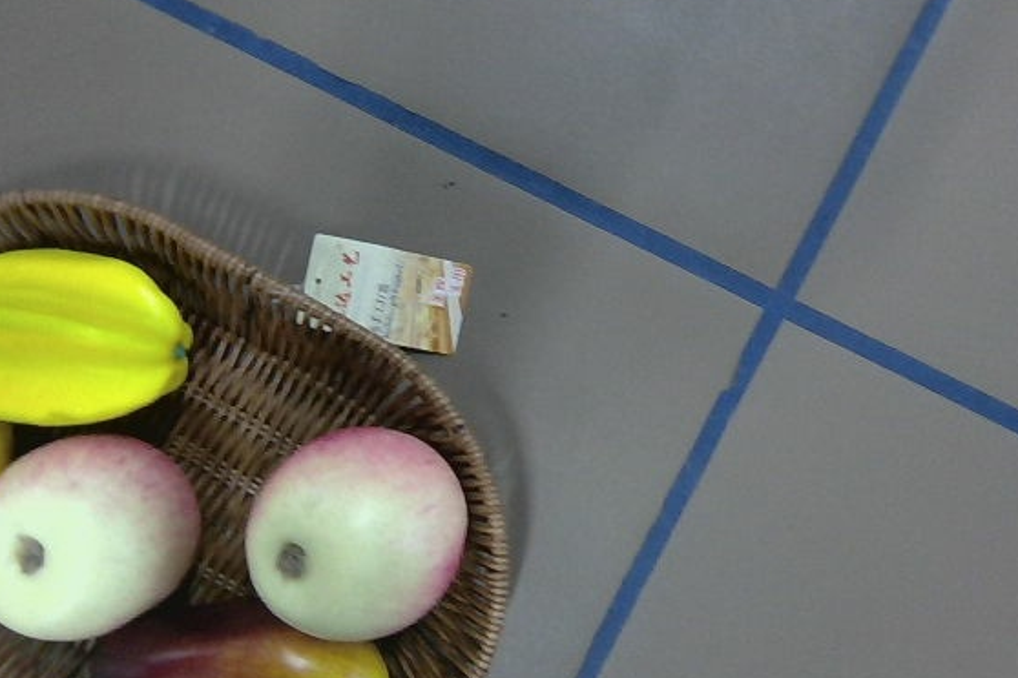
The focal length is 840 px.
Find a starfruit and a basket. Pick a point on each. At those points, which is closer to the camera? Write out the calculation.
Starfruit: pixel (66, 338), depth ~ 32.1 cm
Basket: pixel (285, 370), depth ~ 37.9 cm
Compare the depths: 32.1 < 37.9
Closer to the camera: starfruit
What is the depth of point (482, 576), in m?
0.354
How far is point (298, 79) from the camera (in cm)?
38.5
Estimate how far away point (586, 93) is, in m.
0.384
